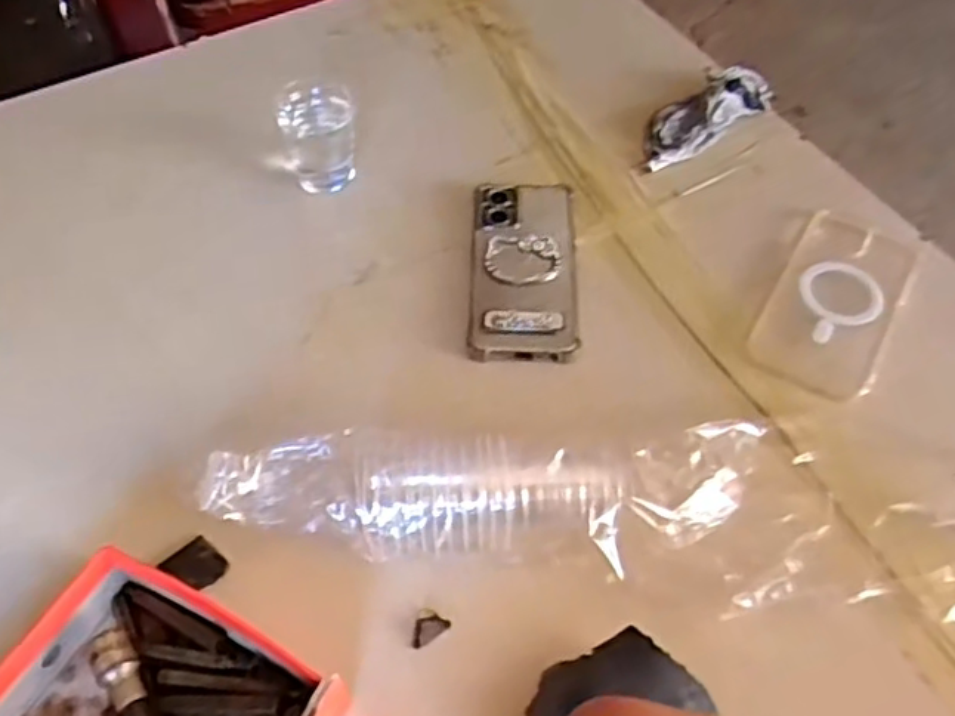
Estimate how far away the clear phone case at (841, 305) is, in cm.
60.8
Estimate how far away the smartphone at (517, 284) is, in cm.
61.8
